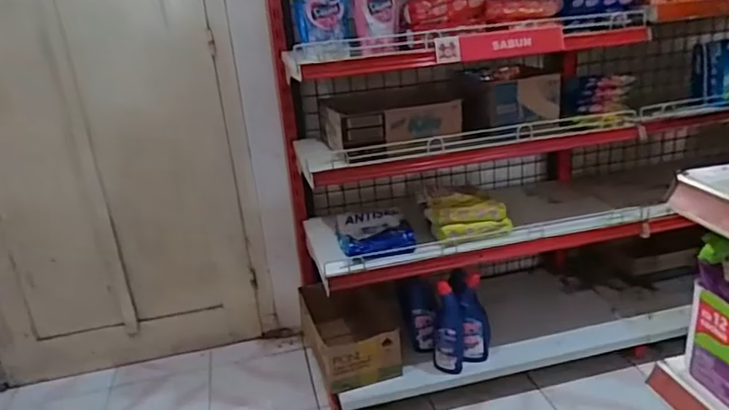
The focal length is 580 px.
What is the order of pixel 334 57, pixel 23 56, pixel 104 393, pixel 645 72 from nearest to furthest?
pixel 334 57, pixel 23 56, pixel 104 393, pixel 645 72

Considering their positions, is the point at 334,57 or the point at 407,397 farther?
the point at 407,397

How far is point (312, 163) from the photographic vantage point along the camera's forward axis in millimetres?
1330

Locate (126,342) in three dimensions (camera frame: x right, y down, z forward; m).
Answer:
(-0.734, 0.426, 1.794)

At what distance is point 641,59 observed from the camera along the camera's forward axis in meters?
1.813

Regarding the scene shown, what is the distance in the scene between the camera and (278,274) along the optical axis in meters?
1.805

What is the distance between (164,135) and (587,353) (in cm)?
133.1

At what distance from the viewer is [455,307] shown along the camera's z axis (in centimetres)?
143.5

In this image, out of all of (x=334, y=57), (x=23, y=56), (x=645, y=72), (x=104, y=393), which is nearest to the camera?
(x=334, y=57)

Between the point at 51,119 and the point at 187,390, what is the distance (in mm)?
820

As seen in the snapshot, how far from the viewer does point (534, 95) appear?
142.3cm

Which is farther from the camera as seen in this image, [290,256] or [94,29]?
[290,256]

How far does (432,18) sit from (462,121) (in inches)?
10.15

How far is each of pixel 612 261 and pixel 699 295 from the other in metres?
1.494

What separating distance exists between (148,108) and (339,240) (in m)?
0.668

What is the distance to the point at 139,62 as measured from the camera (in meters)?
1.622

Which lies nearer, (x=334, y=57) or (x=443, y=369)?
(x=334, y=57)

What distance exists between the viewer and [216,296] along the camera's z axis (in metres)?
1.834

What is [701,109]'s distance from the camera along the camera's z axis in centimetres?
154.7

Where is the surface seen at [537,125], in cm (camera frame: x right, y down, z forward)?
(43.4, -20.0, 145.3)

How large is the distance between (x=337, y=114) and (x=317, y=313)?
57.1cm

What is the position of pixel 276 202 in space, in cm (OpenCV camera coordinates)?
(-27.3, -0.9, 179.7)

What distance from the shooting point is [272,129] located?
1.762 metres
